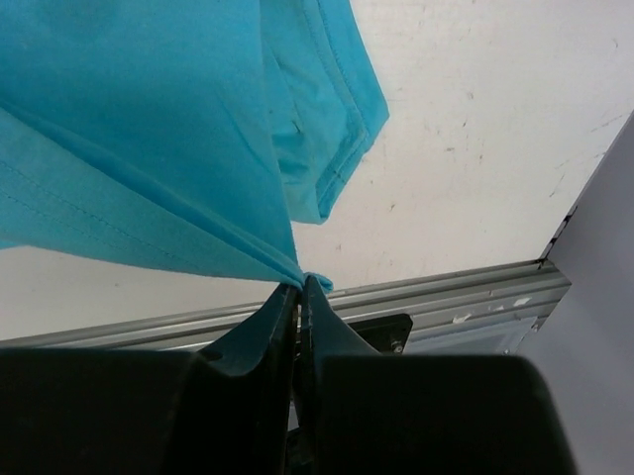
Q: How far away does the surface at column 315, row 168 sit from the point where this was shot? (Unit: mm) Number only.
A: 234
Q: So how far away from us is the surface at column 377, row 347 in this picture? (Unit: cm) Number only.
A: 40.1
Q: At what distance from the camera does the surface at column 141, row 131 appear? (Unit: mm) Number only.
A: 187
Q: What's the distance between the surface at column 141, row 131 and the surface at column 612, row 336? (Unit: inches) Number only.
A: 18.0
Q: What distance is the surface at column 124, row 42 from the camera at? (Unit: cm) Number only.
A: 16.4
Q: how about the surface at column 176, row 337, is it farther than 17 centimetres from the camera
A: yes
